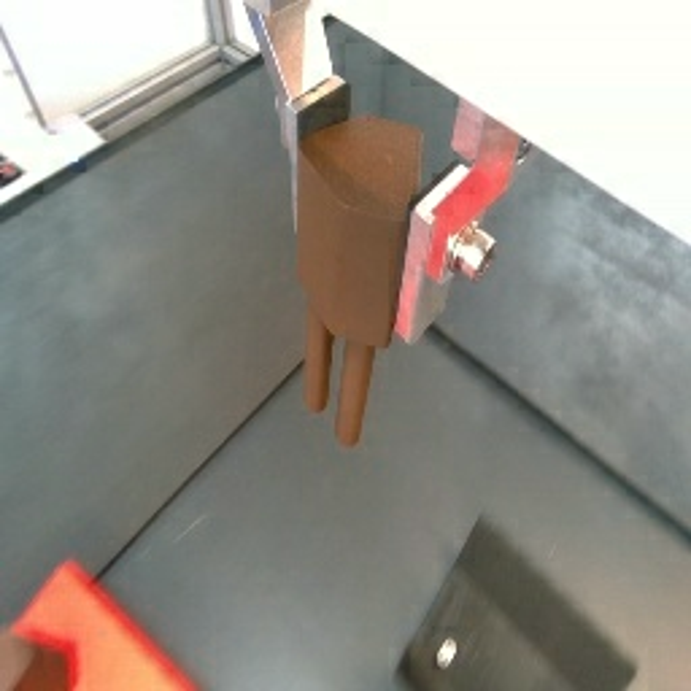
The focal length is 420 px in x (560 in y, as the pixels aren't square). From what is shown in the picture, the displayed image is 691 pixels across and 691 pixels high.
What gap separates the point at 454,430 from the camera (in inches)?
15.97

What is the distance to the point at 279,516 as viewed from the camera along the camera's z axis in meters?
0.369

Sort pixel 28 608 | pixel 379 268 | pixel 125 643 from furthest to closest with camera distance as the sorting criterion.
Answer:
pixel 28 608 > pixel 125 643 > pixel 379 268

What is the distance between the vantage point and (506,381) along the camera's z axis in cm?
41.6

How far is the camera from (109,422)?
0.345m

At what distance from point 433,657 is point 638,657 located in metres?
0.153

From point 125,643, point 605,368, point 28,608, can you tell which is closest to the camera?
point 125,643

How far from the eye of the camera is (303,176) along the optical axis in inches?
5.43

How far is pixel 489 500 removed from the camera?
14.62 inches

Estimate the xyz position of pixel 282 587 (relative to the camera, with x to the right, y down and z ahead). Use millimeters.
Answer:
(-45, 145, 341)

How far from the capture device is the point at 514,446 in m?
0.396

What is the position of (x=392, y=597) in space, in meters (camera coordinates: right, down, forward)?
(0.044, 0.149, 0.335)

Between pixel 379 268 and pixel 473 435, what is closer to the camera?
pixel 379 268

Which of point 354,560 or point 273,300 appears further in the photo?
point 273,300

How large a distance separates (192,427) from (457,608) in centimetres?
24.9

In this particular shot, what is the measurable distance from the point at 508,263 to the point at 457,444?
144 millimetres

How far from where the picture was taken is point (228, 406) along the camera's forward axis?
0.398 metres

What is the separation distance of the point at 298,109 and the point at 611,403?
0.363 m

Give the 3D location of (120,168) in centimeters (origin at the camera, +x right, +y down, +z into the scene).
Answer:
(-18.1, -11.3, 35.0)

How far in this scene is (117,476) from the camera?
348mm

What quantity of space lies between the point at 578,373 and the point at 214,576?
348mm

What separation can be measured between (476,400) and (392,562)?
0.495 feet

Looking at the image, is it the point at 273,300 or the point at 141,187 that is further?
the point at 273,300
